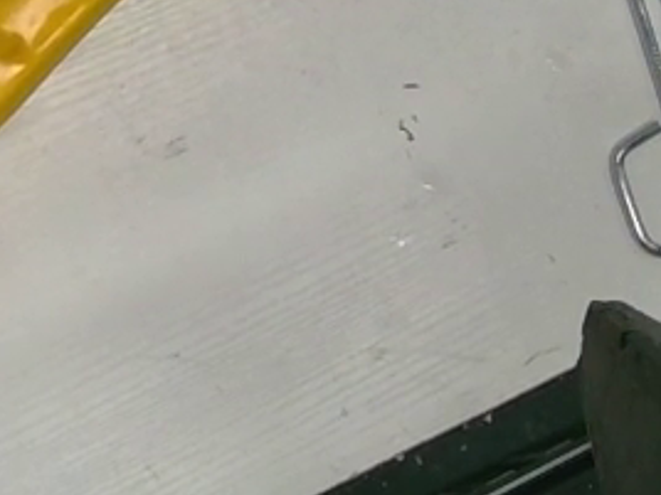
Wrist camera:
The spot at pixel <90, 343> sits 15.0 inches from the camera.
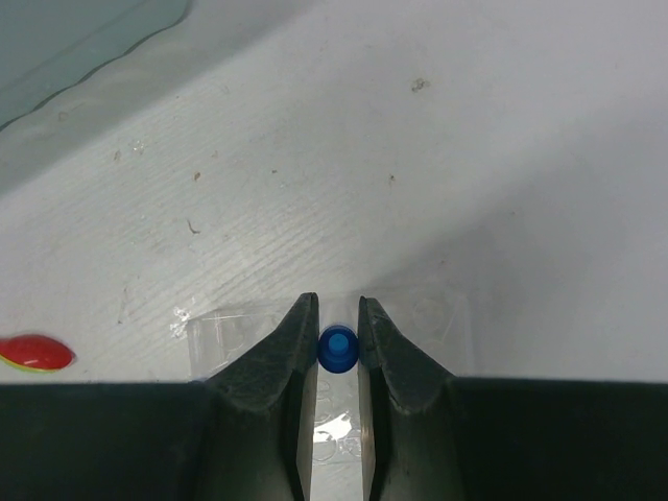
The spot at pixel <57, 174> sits 9.9 inches from the camera.
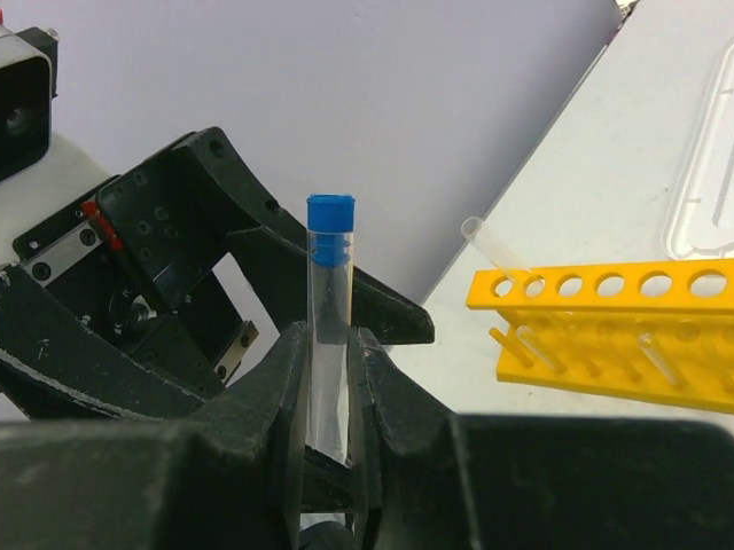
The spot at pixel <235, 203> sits 7.4 inches from the camera.
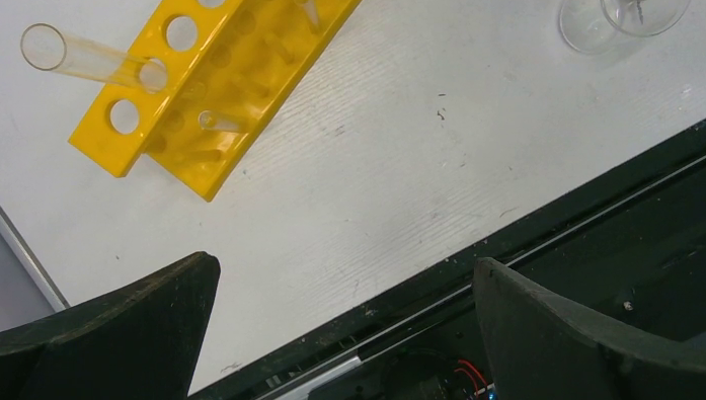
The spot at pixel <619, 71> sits 13.8 inches from the camera.
